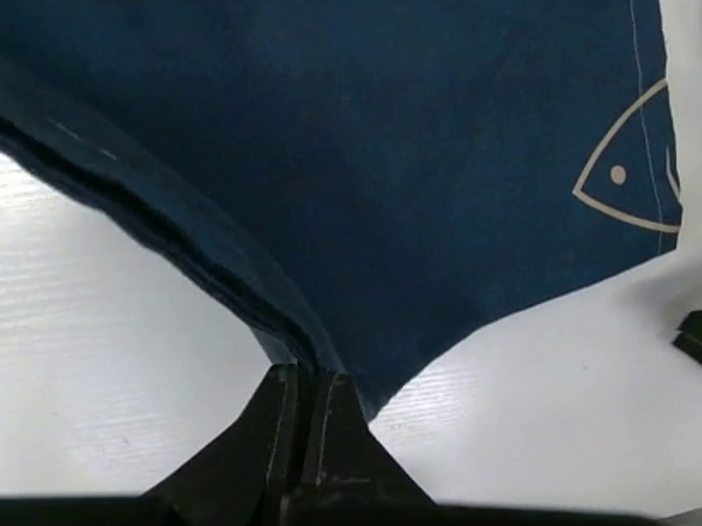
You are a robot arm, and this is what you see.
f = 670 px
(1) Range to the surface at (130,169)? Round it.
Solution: Maybe 11 in.
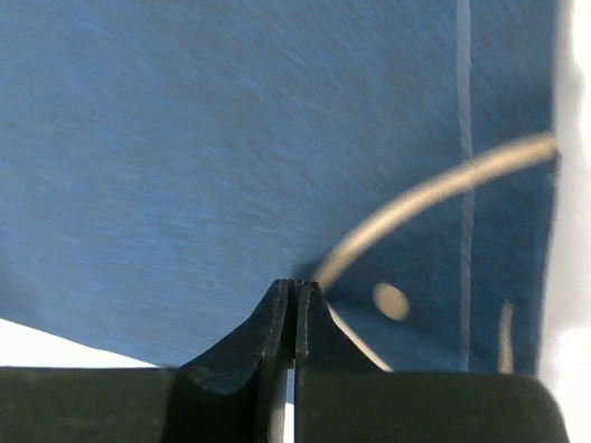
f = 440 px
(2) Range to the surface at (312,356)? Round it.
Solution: Maybe 3 in.
